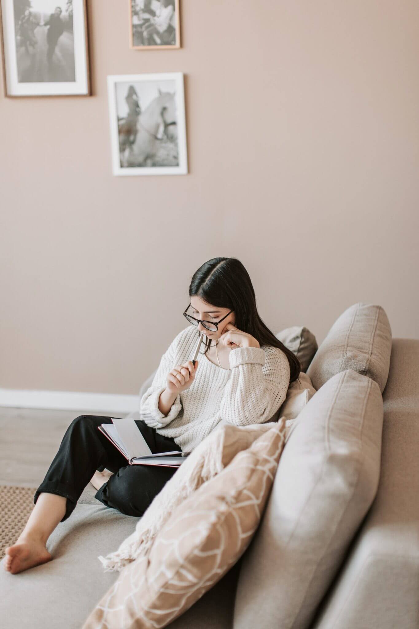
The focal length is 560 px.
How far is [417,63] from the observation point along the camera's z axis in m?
2.39

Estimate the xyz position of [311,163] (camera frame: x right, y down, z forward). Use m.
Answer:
(0.47, -0.69, 2.56)

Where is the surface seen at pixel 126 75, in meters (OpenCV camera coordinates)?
(-0.39, -1.11, 2.60)

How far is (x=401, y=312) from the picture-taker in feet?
8.59

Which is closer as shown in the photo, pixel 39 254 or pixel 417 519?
pixel 417 519

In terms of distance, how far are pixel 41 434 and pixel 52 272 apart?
817 mm

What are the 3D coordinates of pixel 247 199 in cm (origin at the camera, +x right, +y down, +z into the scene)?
(18, -55, 265)

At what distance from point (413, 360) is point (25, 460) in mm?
1718

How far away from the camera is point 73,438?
4.96 feet

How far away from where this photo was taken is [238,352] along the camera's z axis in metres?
1.60

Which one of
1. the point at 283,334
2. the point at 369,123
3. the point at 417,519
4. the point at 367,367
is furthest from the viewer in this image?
the point at 369,123

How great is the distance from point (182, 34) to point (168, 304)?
126 cm

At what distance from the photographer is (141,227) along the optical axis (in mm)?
2768

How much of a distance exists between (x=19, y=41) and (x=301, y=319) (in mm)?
1891

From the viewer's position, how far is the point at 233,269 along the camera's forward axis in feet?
5.54

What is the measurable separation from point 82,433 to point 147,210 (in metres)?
1.47

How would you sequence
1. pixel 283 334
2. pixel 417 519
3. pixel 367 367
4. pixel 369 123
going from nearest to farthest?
pixel 417 519 < pixel 367 367 < pixel 283 334 < pixel 369 123

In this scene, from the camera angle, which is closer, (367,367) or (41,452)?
(367,367)

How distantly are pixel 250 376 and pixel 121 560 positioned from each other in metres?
0.63

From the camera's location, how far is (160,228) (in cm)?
276

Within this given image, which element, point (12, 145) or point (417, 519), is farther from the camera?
point (12, 145)

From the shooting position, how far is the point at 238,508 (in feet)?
2.80

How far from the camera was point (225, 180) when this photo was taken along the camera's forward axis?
2652mm
